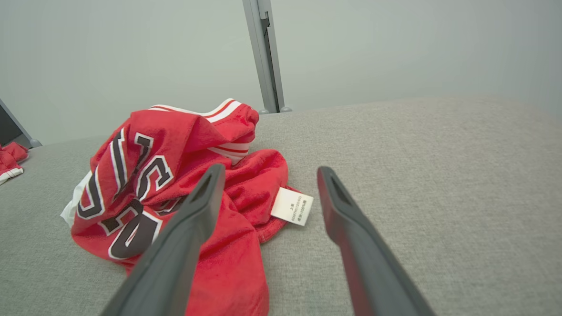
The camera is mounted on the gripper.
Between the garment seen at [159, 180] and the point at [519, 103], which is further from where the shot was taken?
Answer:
The point at [519, 103]
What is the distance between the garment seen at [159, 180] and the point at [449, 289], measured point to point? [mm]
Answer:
218 mm
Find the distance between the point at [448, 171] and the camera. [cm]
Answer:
23.8 cm
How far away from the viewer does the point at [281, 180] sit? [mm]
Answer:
207 mm
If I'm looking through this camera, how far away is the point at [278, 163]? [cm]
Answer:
22.5 cm
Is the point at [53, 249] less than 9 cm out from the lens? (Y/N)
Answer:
N
